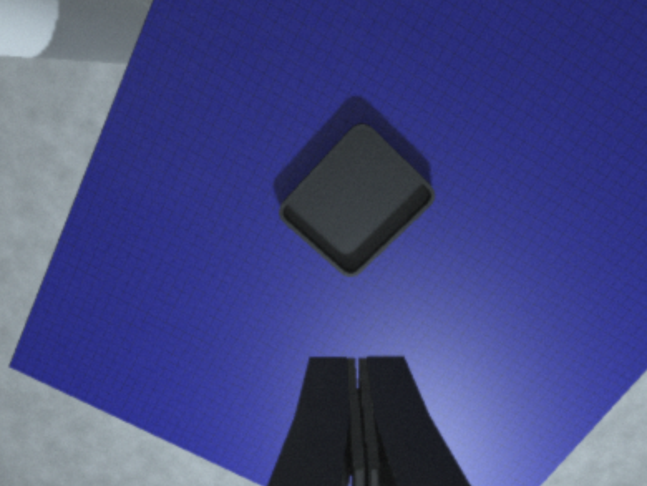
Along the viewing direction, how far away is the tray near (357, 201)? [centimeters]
About 39.4 cm.
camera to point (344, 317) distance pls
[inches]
About 17.0 in.
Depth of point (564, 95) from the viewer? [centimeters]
About 36.1 cm.
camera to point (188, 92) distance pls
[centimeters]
About 37.6 cm.
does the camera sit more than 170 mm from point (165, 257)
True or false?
True.
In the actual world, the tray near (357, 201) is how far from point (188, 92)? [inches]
About 6.3 in.
